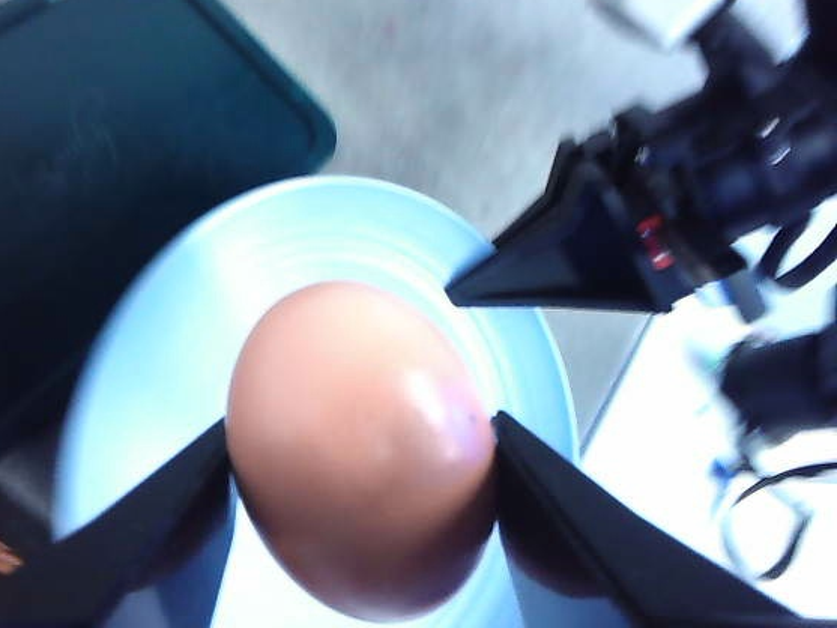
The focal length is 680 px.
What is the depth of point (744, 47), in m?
0.223
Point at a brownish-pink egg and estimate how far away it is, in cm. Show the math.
Position in the image: (361, 440)
Edges: (242, 498), (480, 403)
Apparent span = √((480 - 242)² + (498 - 403)²) = 256 px
Real span ≈ 4.1 cm
Depth = focal length × real span / apparent span = 680 × 4.1 / 256 = 10.9 cm
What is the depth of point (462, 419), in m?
0.107
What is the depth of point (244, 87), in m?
0.371
